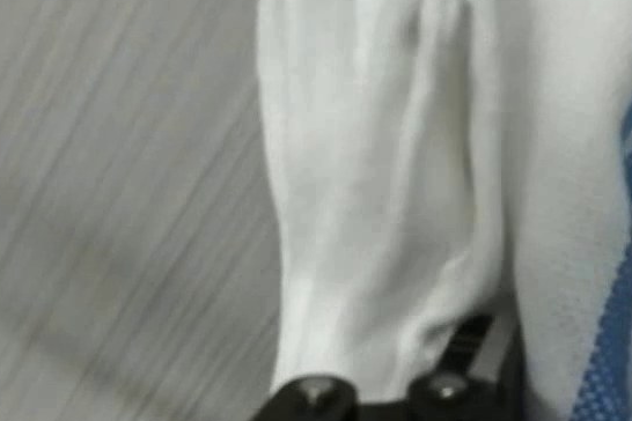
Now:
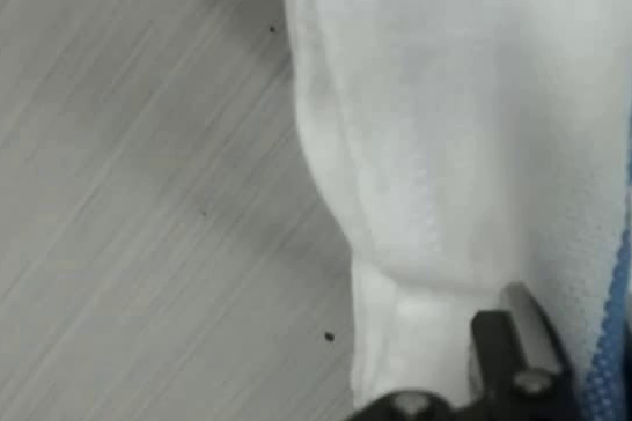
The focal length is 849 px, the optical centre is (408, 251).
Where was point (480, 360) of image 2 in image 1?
moved
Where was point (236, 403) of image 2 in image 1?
out of view
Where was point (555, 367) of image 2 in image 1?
on the gripper
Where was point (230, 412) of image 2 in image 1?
out of view
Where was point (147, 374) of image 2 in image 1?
out of view
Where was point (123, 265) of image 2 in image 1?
out of view
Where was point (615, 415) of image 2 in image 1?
on the gripper
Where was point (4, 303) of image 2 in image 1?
out of view
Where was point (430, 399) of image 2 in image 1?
on the gripper
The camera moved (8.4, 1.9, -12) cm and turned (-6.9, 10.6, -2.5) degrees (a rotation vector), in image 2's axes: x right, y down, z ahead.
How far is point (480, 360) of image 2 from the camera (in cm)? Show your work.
In image 1: it moved, so can't triangulate
Depth by eye ~ 14.2 cm
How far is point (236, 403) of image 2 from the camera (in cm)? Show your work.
In image 1: out of view, so can't triangulate
Depth by eye ~ 34.6 cm
